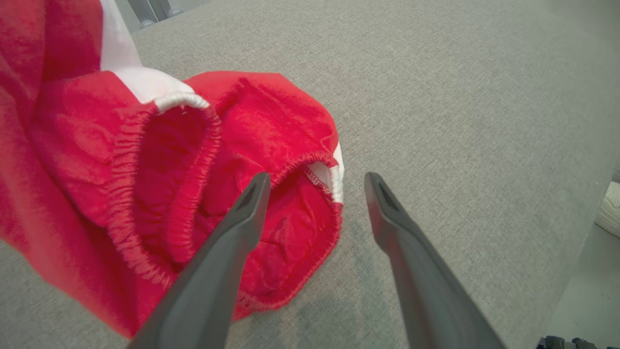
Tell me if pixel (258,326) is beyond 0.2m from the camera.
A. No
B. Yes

A

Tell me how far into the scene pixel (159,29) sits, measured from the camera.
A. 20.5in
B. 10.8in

B

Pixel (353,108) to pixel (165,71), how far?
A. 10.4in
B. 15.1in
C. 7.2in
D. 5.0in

C

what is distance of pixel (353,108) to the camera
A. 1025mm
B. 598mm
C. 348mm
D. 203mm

D

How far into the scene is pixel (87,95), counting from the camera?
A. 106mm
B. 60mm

A

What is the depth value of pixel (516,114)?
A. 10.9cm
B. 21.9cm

B

